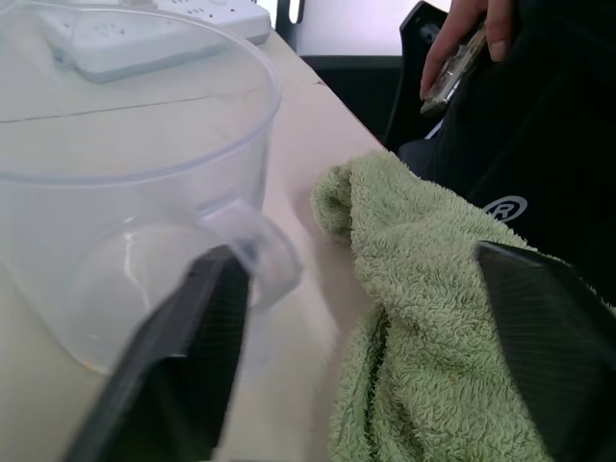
> Please identify which of point (376, 293) and point (499, 409) is nearest the camera.
point (499, 409)
> What's the camera's distance to the green towel located at (433, 290)? (Unit: centimetres) Just the number.
14.5
> Let me know the depth of point (501, 238). (Unit: centimetres) Just the number.
16.8
> Measure how far point (483, 397) and the green towel located at (433, 290) are from each other. (Unit: centimetres) Just the number.
4.0
> How far is point (393, 254) from me, looking through this camera? (Unit: centimetres) Just the number.
16.2
> What's the distance from my viewpoint to point (495, 26)? (Unit: centimetres) Just the number.
34.3
> Measure the straight-line distance from point (376, 293) to point (501, 238). (Unit: centimetres) Just the number.
6.3
